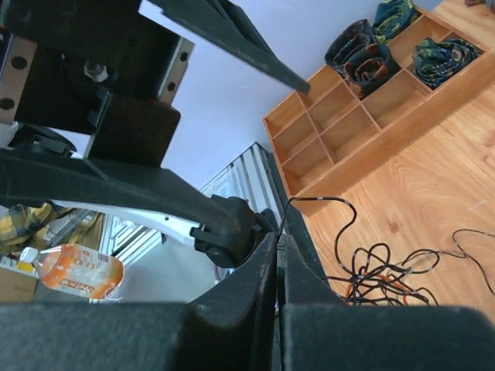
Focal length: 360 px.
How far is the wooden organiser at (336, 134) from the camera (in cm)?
53.9
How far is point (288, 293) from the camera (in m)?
0.09
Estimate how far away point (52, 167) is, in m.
0.17
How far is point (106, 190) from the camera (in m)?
0.18
